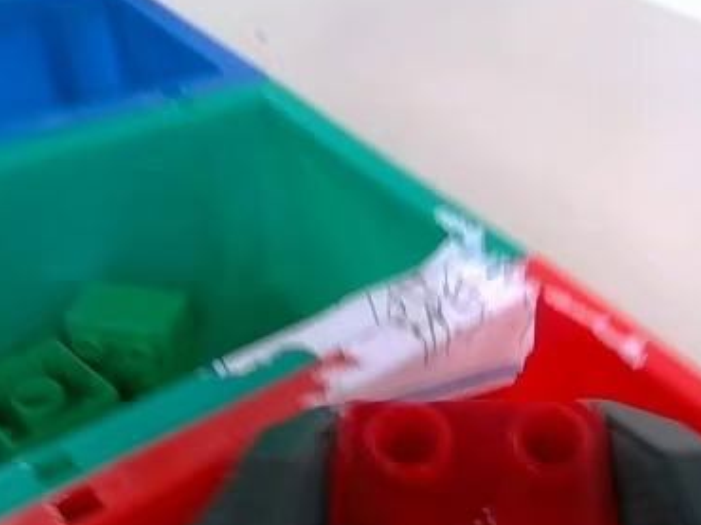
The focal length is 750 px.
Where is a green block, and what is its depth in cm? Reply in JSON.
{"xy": [135, 332], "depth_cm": 22.6}
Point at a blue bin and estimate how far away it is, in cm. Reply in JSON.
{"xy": [29, 50], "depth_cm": 30.0}
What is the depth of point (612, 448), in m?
0.084
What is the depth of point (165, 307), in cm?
23.3
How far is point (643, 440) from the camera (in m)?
0.079
